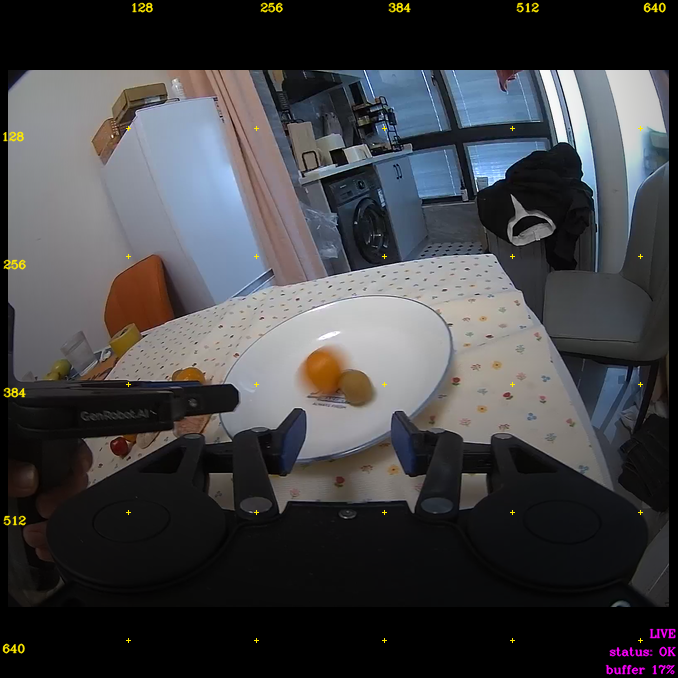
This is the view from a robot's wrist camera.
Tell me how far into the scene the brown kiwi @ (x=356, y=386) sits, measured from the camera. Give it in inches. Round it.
From where the picture was taken, the brown kiwi @ (x=356, y=386) is about 9 inches away.
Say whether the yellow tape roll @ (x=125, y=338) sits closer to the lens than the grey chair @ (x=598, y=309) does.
yes
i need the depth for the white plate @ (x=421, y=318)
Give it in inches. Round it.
The distance from the camera to the white plate @ (x=421, y=318) is 11 inches.
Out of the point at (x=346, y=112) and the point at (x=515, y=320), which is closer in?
Between the point at (x=346, y=112) and the point at (x=515, y=320), the lens is nearest to the point at (x=515, y=320).
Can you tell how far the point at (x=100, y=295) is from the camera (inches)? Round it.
From the viewpoint of this photo, the point at (x=100, y=295) is 43 inches away.
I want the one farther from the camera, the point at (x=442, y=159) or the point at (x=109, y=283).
Of the point at (x=442, y=159) and the point at (x=109, y=283), the one with the larger depth is the point at (x=442, y=159).
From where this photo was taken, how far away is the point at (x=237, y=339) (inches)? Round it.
The estimated depth of the point at (x=237, y=339) from the camera is 17 inches.
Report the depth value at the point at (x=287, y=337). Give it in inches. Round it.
In this image, the depth of the point at (x=287, y=337) is roughly 13 inches.
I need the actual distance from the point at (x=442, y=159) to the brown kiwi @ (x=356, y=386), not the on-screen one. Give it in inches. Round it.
The point at (x=442, y=159) and the brown kiwi @ (x=356, y=386) sit about 107 inches from each other.
